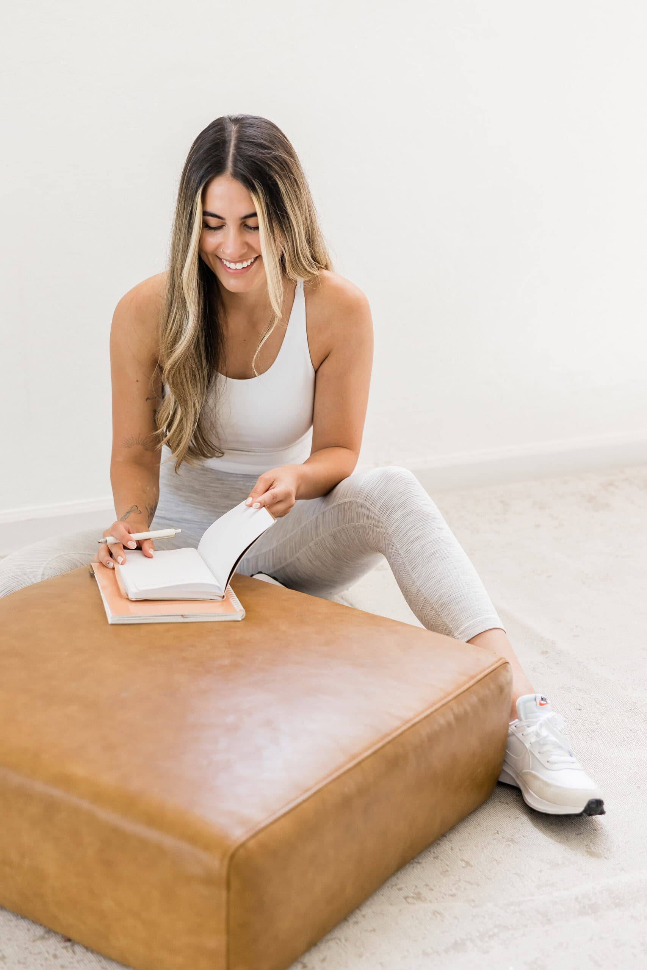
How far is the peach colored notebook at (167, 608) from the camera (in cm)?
132.3
